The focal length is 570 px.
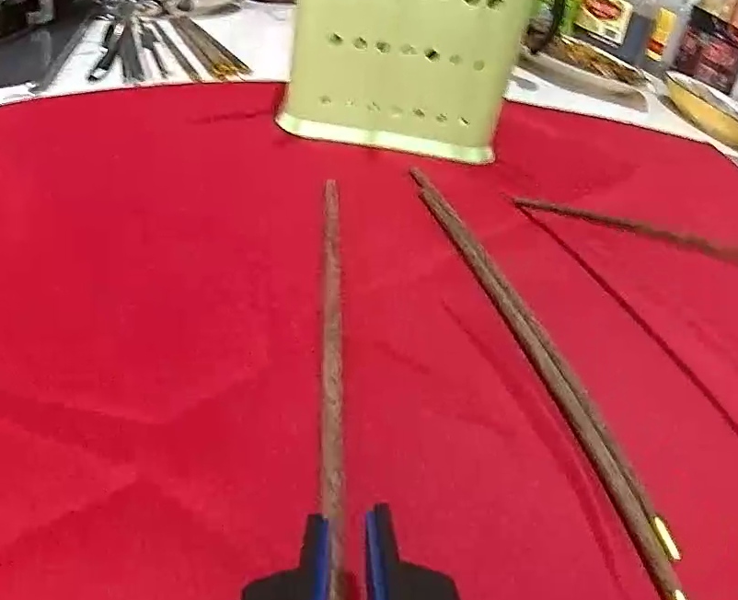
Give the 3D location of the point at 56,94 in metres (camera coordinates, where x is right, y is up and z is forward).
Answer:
(-0.241, 0.174, 0.382)

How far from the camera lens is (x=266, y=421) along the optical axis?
7.09 inches

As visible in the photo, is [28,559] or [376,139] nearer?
[28,559]

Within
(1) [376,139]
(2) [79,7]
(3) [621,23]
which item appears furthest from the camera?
(3) [621,23]

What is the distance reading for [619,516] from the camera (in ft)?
0.567

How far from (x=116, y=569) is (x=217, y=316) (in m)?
0.106

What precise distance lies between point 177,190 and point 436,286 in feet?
0.463

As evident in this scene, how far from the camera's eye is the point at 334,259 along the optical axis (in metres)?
0.251

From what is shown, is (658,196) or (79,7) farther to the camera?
(79,7)

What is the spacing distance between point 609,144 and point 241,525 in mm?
447

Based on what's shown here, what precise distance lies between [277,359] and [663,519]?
153 mm

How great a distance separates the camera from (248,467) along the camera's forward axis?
16.6 cm

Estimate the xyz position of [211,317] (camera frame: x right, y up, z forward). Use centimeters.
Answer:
(-6.1, -0.6, 21.3)

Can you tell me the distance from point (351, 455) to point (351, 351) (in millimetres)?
47

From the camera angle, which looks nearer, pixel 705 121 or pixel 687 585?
pixel 687 585

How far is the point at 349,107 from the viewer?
0.340m

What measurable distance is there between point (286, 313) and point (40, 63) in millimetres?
388

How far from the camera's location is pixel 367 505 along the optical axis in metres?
0.163

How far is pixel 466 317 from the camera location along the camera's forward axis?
238 mm

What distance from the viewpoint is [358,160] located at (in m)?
0.334

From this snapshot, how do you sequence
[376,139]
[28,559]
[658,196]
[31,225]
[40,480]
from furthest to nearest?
[658,196]
[376,139]
[31,225]
[40,480]
[28,559]

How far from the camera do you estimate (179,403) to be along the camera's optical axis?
7.08 inches

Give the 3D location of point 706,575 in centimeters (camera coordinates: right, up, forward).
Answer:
(12.3, -9.2, 15.9)
